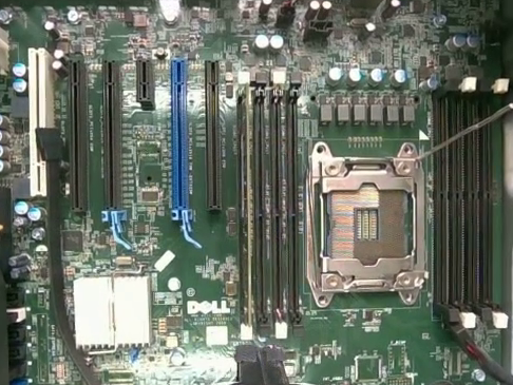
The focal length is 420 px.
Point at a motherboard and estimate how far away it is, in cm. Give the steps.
Pixel: (251, 197)
Opposite edges: (14, 219), (500, 201)
Apparent size = sqrt((500 - 14)^2 + (219 - 201)^2) = 486 px
Real size: about 30.2 cm
Depth = focal length * real size / apparent size = 420 * 30.2 / 486 = 26.1 cm
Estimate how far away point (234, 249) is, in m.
0.260
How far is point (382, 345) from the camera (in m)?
0.266
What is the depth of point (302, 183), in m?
0.261
